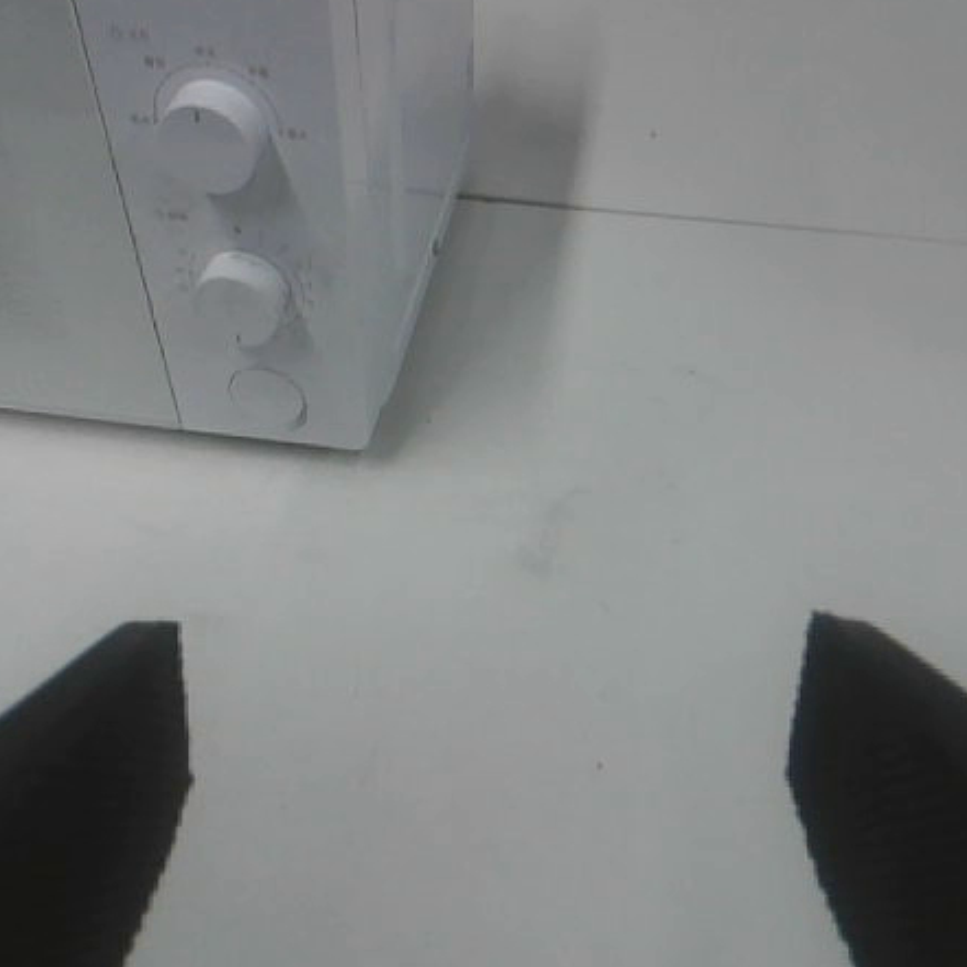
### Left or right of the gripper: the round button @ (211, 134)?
left

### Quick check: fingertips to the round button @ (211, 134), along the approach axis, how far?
30.2 centimetres

